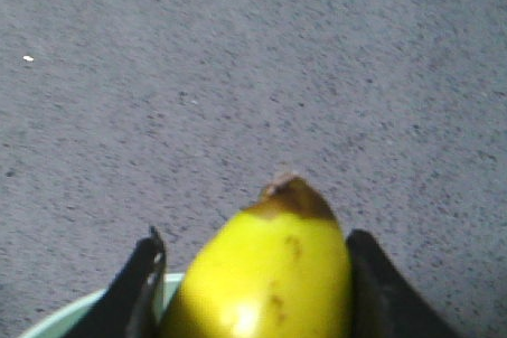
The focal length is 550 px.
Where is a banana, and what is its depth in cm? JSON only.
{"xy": [254, 327], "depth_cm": 8.5}
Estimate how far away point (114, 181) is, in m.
0.367
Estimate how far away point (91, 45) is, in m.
0.455
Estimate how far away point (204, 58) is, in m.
0.413
